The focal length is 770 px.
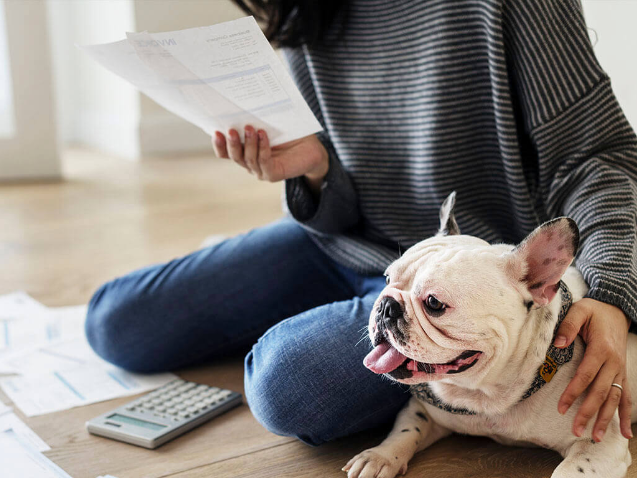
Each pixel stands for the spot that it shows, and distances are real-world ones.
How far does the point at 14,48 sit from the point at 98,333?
1.99 metres

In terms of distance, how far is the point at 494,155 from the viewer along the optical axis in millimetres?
1253

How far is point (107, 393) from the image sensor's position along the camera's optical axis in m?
1.40

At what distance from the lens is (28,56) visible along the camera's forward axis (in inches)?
121

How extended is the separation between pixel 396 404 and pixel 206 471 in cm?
30

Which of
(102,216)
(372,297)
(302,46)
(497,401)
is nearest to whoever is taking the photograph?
(497,401)

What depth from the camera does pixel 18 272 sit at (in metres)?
2.08

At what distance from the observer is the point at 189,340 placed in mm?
1449

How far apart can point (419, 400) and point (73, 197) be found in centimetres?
218

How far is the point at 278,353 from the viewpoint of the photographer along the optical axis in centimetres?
115

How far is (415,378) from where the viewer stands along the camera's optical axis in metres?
0.93

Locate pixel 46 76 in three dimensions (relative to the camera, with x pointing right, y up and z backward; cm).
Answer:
(-111, 66, -310)

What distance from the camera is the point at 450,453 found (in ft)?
3.72

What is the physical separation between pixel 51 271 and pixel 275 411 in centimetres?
119

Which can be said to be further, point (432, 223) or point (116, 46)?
point (432, 223)

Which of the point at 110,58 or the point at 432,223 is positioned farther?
the point at 432,223

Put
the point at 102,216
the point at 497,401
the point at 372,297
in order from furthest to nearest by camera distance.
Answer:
the point at 102,216, the point at 372,297, the point at 497,401

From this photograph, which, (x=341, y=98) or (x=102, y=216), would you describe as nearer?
(x=341, y=98)

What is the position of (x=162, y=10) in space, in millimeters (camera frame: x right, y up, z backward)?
(-732, 1074, -3605)

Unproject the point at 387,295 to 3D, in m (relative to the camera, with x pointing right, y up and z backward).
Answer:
(0.08, -0.07, -0.93)

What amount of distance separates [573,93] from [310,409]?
0.60 metres

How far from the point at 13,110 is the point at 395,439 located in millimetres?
2556

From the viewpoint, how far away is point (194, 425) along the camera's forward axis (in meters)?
1.26
